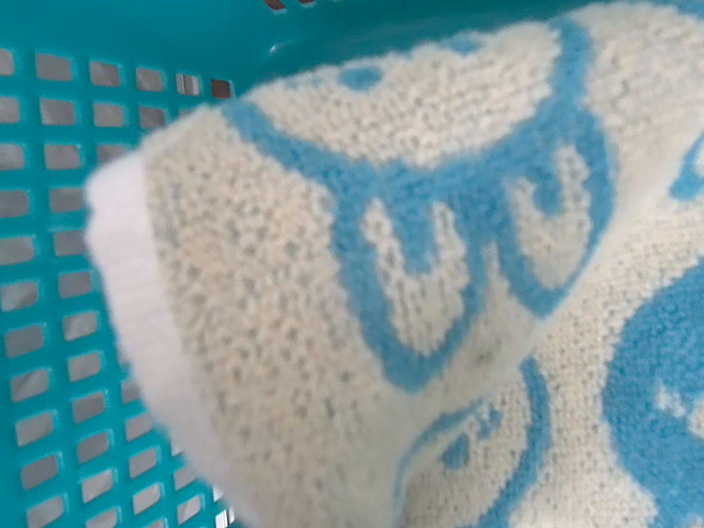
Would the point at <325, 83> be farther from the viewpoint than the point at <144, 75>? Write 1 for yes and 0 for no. 0
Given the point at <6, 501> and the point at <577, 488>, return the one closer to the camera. the point at <577, 488>
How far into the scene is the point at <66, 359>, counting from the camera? approx. 0.135 meters
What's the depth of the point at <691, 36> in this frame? approx. 0.074 meters
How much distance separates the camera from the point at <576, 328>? approx. 0.096 meters
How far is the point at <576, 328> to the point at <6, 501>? approx. 0.135 meters
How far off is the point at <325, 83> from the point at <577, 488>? approx. 0.082 meters
